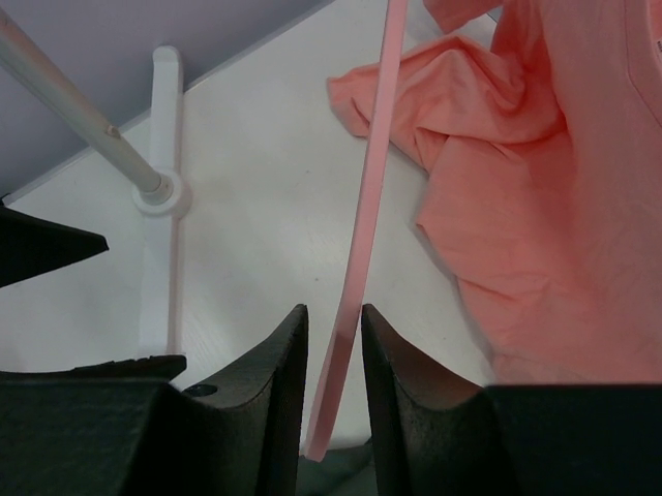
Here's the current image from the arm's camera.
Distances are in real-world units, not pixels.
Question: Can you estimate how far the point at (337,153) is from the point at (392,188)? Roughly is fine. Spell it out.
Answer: Eight centimetres

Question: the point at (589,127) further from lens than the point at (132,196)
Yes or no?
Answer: No

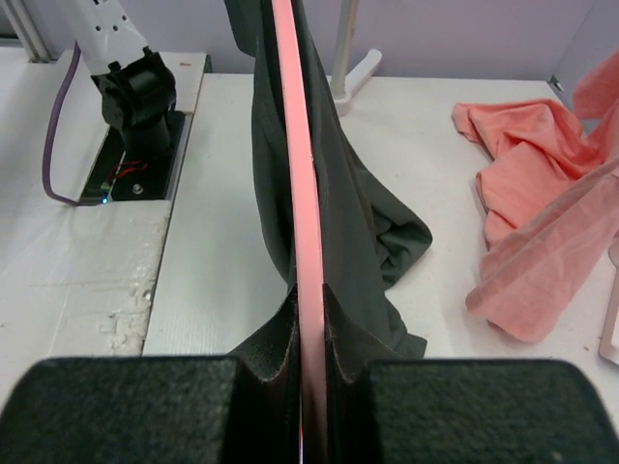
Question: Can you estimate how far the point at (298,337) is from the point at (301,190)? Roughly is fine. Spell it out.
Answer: Four centimetres

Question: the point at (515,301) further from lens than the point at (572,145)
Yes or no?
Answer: No

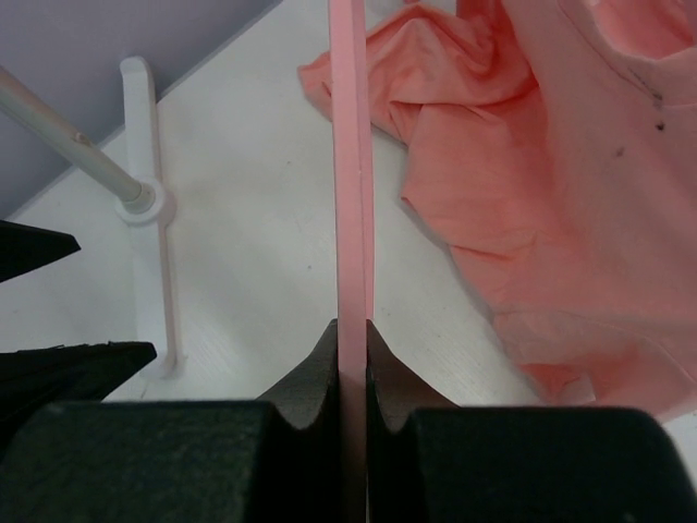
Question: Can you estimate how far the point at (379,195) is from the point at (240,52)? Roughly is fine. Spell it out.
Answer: Twenty-six centimetres

